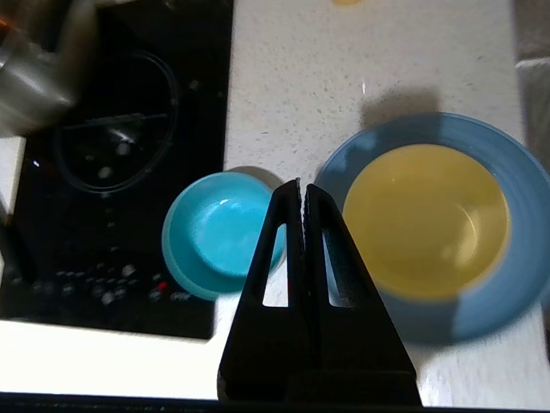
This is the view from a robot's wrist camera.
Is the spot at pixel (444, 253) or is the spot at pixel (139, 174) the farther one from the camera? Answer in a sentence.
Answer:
The spot at pixel (139, 174) lies farther out.
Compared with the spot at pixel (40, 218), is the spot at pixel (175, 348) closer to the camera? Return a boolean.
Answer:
true
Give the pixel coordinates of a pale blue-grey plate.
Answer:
(530, 190)
